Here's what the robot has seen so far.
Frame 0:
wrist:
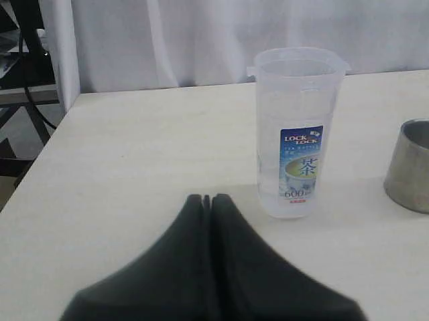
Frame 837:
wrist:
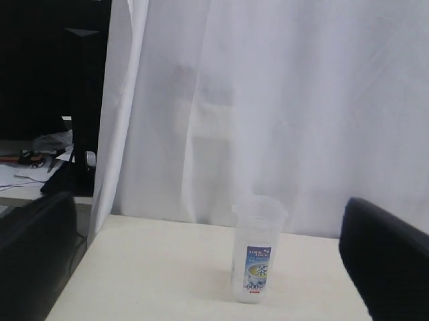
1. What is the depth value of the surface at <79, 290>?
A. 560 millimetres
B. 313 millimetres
A.
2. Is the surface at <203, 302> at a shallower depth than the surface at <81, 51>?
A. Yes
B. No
A.
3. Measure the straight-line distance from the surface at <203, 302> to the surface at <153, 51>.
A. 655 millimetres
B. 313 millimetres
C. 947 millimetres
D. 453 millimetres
D.
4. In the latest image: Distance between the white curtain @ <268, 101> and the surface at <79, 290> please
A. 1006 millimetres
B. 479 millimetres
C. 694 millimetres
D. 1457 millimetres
B.
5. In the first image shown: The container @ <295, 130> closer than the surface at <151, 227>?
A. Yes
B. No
A.
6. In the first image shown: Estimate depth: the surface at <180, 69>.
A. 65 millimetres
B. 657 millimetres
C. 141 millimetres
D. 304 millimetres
B.
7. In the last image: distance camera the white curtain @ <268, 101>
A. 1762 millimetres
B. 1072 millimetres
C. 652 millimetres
C.
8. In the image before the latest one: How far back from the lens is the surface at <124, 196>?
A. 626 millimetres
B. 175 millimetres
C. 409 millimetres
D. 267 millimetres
C.
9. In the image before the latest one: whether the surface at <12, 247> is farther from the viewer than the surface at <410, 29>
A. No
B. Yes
A.
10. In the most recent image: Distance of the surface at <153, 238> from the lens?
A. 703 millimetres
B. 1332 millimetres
A.
